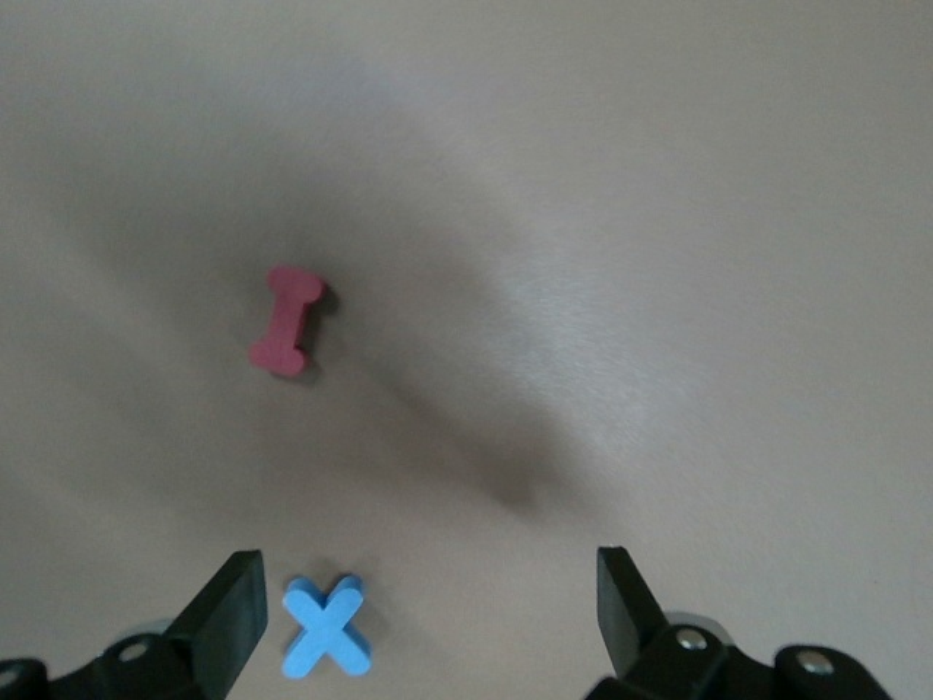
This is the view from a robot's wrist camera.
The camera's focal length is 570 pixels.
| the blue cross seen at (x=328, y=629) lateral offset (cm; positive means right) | -4 |
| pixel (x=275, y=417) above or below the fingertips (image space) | above |
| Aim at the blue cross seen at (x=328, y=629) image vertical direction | down |
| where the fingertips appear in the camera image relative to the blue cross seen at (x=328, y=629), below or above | above |
